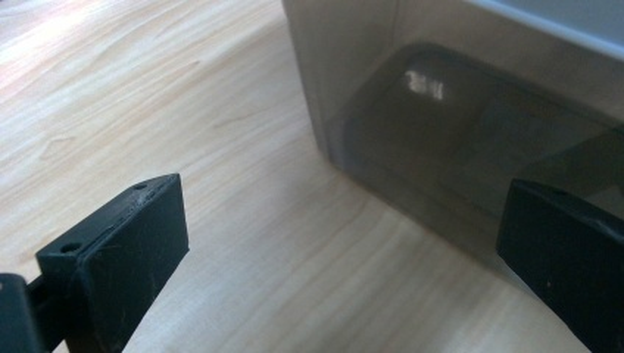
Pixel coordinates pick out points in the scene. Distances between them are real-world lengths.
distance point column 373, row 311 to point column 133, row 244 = 10.7 cm
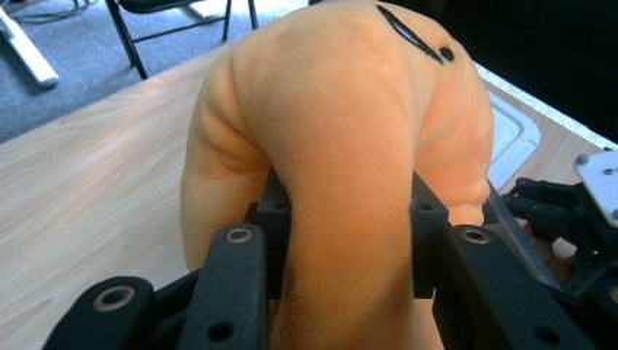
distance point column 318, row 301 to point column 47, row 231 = 32.9 cm
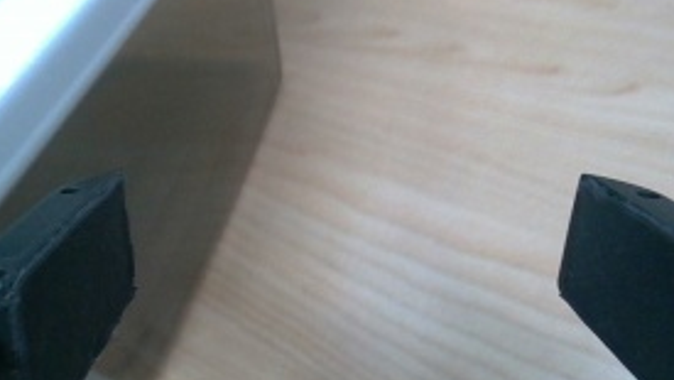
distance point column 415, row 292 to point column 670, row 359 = 12.4 cm
